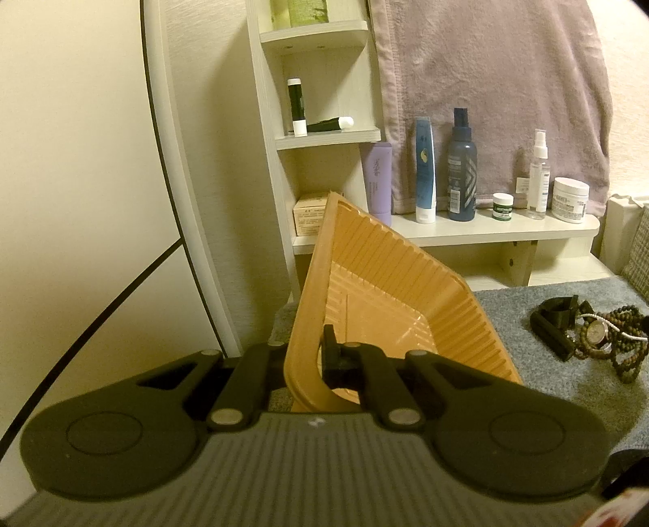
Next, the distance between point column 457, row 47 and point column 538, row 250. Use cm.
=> 36.5
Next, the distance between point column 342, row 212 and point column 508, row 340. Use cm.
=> 24.8
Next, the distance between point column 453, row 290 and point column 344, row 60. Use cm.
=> 33.2
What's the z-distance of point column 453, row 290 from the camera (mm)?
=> 345
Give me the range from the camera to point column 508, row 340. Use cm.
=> 29.3
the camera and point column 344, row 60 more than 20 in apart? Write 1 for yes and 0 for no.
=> 0
